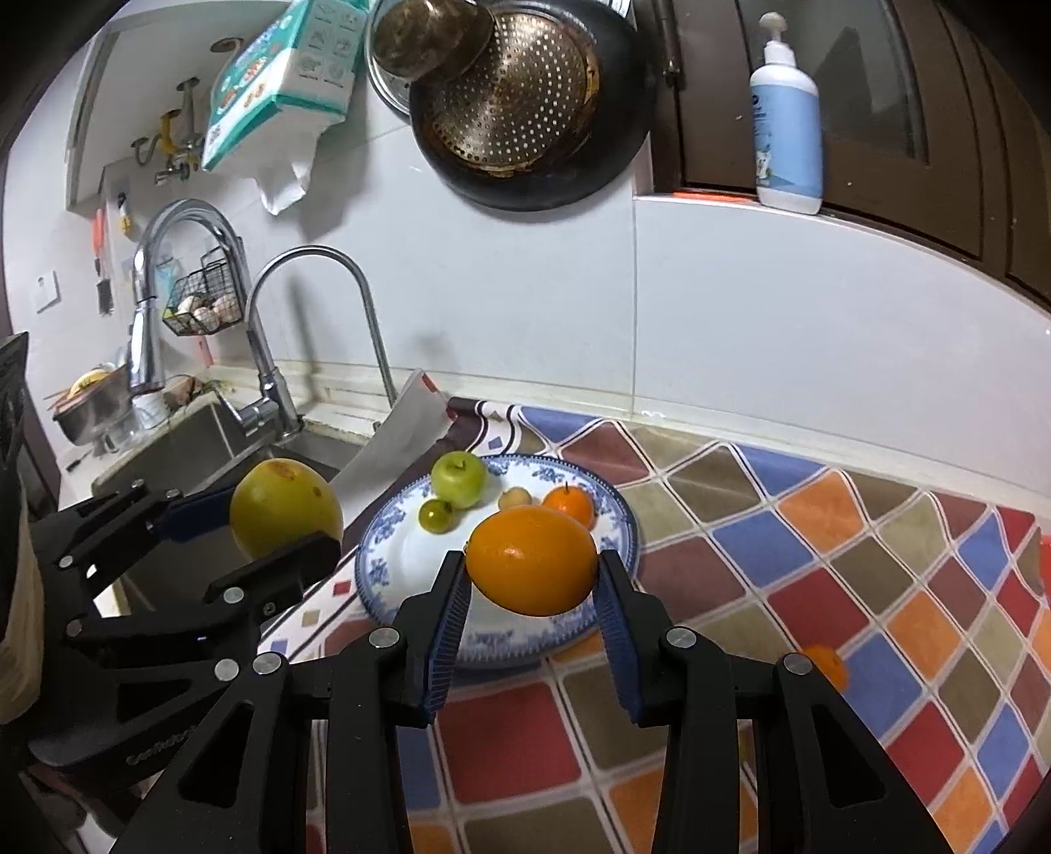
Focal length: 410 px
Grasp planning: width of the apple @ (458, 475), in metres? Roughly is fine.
about 0.05 m

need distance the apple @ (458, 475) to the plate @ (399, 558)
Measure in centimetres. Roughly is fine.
about 8 cm

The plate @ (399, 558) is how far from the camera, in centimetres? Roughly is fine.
about 30 cm

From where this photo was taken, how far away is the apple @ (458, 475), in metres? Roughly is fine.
about 0.33 m

